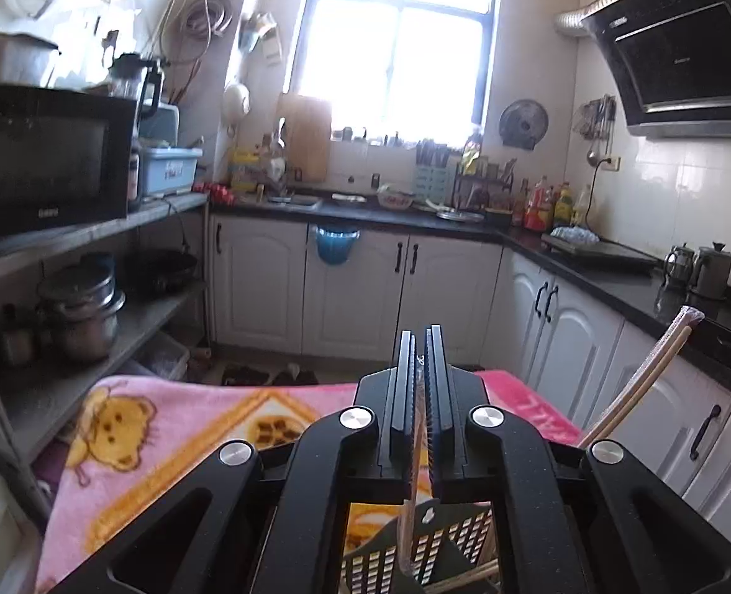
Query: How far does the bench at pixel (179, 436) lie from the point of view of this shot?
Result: I'd say 48.7 cm.
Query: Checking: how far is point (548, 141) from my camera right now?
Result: Roughly 187.6 cm.
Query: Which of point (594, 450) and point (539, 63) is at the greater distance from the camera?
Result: I'd go with point (539, 63).
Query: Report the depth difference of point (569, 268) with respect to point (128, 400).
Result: Point (569, 268) is 50.3 cm farther back.
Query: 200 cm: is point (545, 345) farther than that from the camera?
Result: no
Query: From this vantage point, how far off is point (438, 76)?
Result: Maybe 189.3 cm.
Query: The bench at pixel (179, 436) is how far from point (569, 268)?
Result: Close to 105.9 cm.
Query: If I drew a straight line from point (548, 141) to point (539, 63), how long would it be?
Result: About 48.8 cm.
